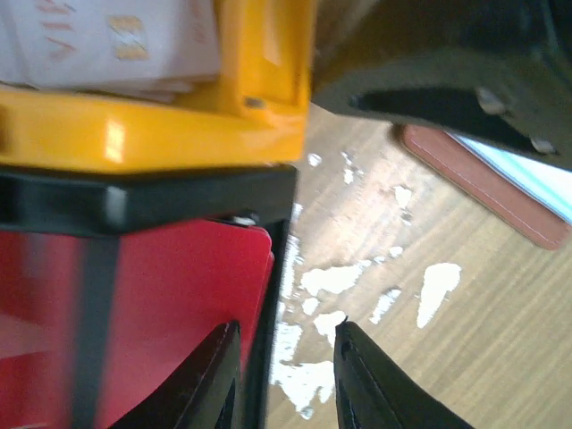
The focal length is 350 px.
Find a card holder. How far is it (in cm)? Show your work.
Location: (433, 147)
Endpoints: (474, 198), (494, 171)
Size in pixels = √((494 - 474)² + (198 - 171)²) = 34 px
Actual size ≈ 1.4 cm
Depth = focal length × actual size / size in pixels = 350 × 1.4 / 34 = 14.4 cm
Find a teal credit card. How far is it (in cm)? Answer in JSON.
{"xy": [547, 183], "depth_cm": 15.1}
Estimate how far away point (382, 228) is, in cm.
15.1
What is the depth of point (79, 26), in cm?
9.6
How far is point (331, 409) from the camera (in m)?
0.17
